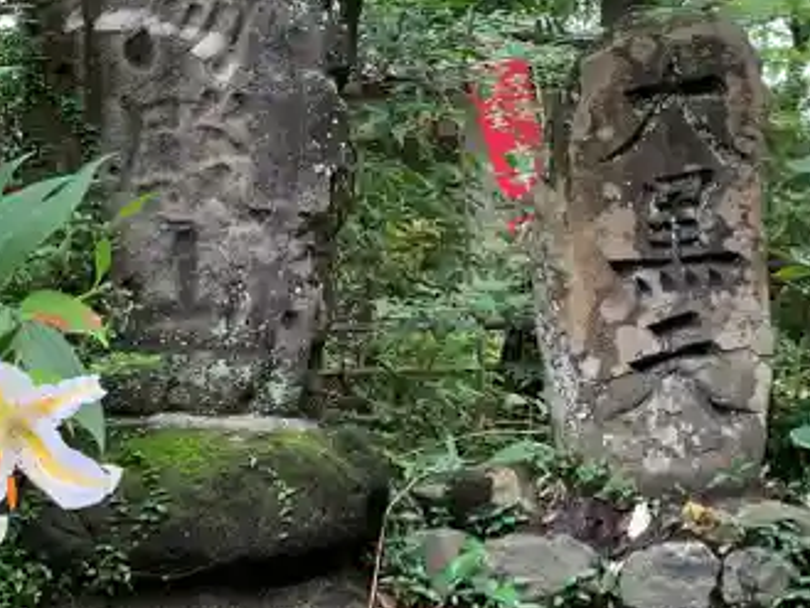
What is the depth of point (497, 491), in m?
3.975
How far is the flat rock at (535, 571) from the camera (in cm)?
370.1
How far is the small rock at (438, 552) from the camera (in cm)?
362.7
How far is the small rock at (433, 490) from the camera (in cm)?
391.8
